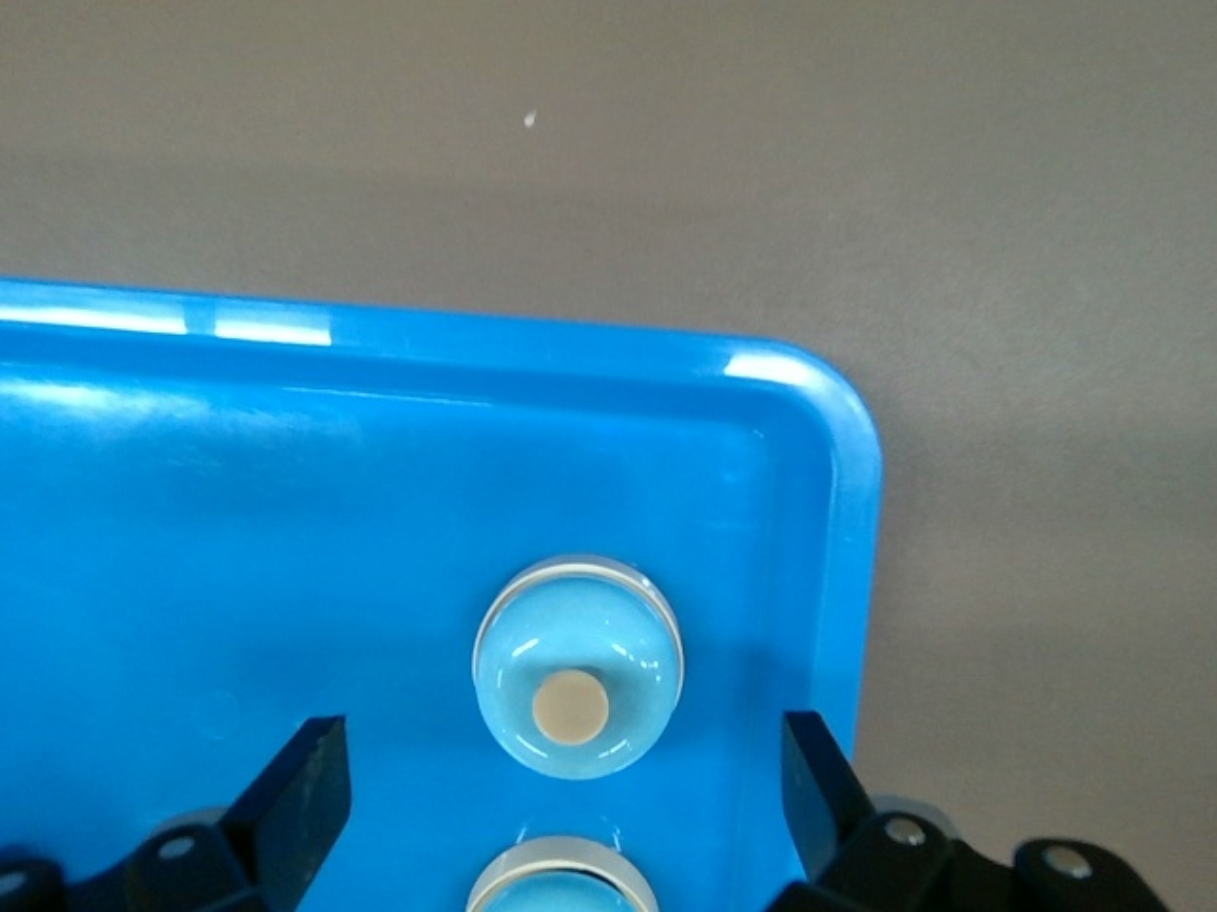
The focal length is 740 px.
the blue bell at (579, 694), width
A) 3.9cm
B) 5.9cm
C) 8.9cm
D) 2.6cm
B)
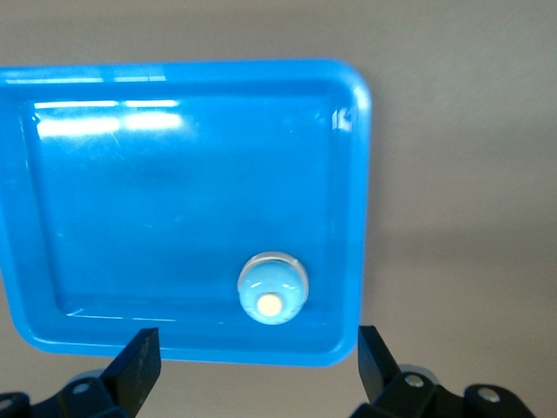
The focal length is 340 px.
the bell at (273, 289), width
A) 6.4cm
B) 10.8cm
A)
